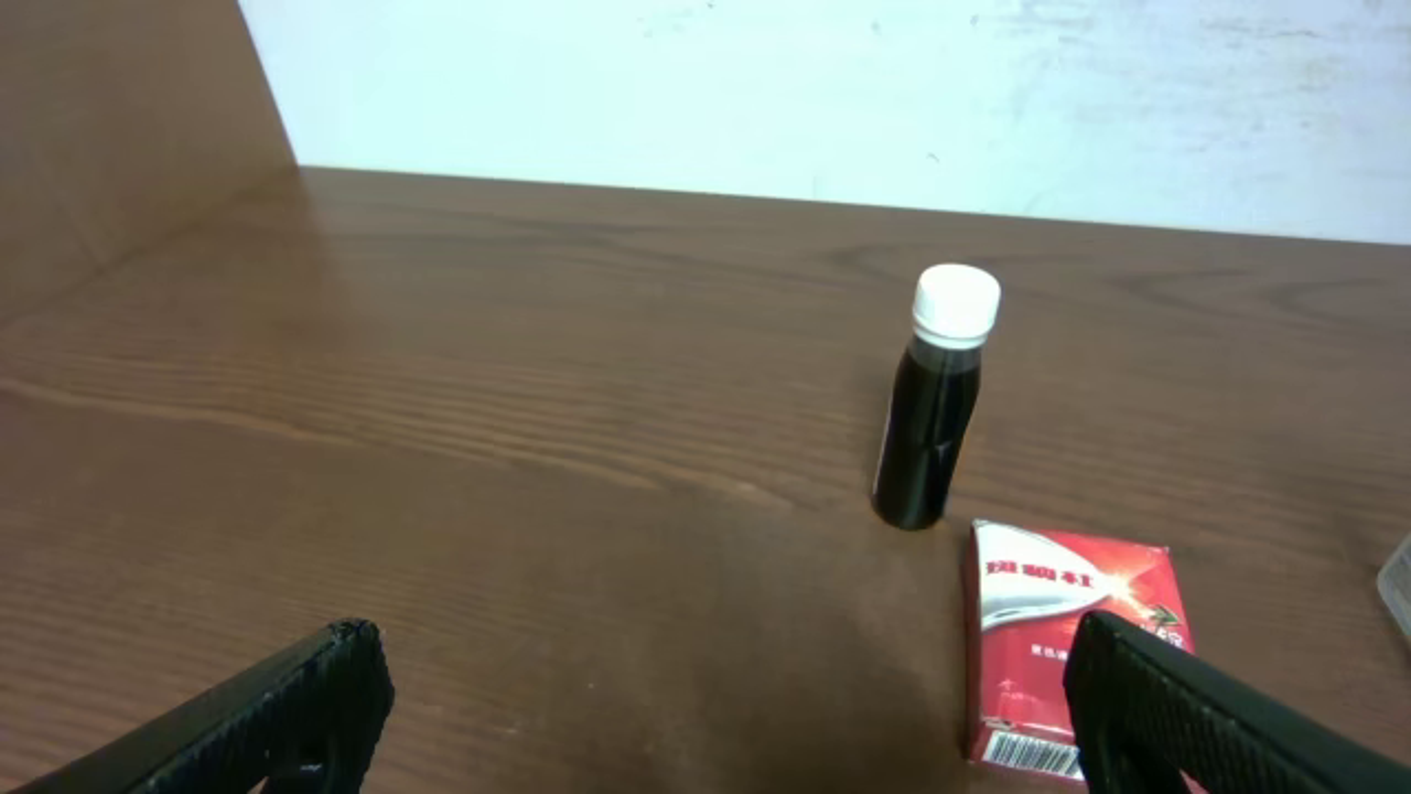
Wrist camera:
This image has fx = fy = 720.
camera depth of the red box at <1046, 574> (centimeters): 25.7
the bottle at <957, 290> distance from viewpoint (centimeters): 25.3
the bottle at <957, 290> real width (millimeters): 31
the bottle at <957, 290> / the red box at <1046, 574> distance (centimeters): 10.7
